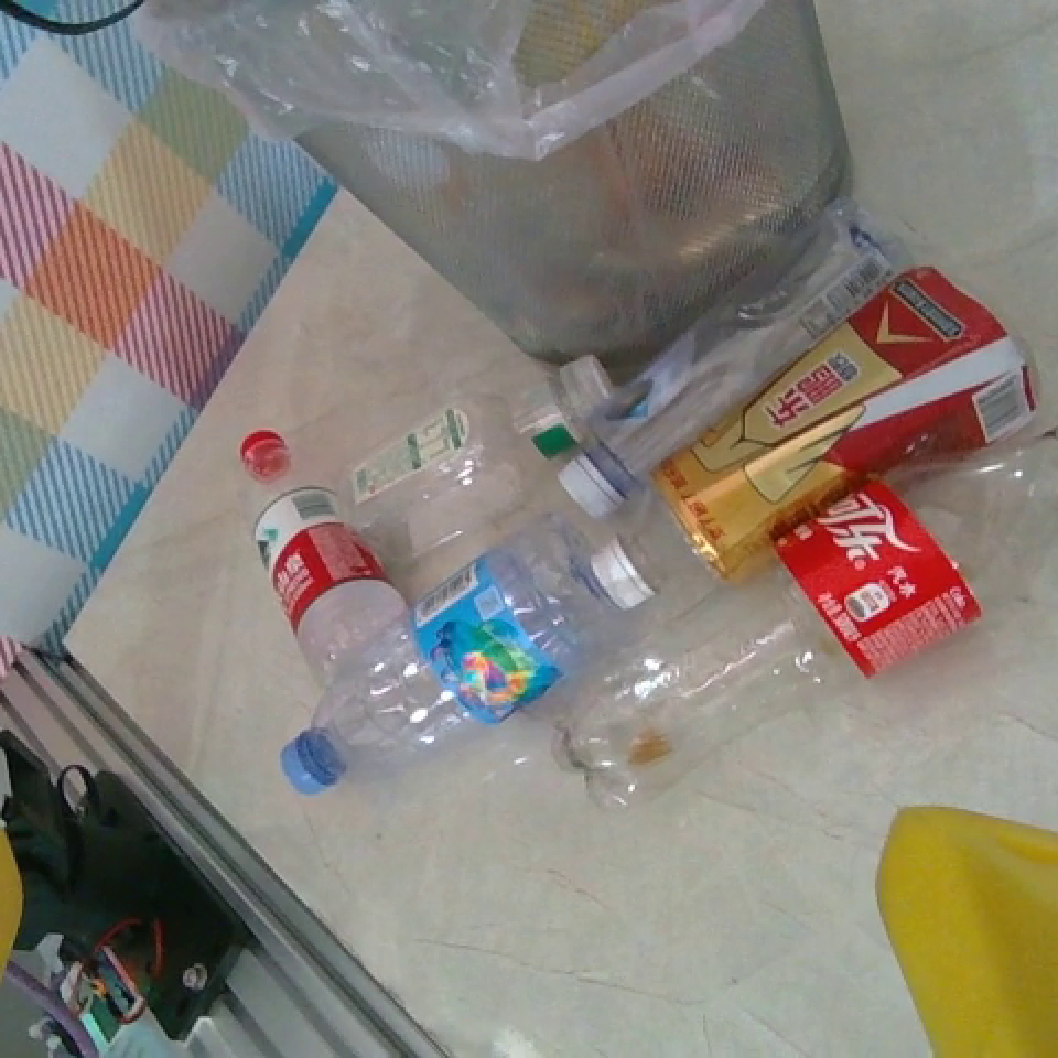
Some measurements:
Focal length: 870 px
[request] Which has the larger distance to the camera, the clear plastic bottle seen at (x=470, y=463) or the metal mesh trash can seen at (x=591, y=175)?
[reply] Between the clear plastic bottle seen at (x=470, y=463) and the metal mesh trash can seen at (x=591, y=175), the greater distance from the camera belongs to the clear plastic bottle.
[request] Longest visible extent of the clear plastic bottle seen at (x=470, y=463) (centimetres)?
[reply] The estimated length of the clear plastic bottle seen at (x=470, y=463) is 16.1 cm.
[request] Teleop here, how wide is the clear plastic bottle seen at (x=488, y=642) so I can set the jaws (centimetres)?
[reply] From the image, the width of the clear plastic bottle seen at (x=488, y=642) is estimated at 6.1 cm.
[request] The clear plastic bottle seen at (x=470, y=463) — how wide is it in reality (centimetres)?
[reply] In reality, the clear plastic bottle seen at (x=470, y=463) is 7.4 cm wide.
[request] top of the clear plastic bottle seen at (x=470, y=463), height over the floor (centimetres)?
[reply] The top of the clear plastic bottle seen at (x=470, y=463) is 6.2 cm above the floor.
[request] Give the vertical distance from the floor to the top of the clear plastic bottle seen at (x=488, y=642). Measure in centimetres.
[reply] The top of the clear plastic bottle seen at (x=488, y=642) is 7.4 cm above the floor.
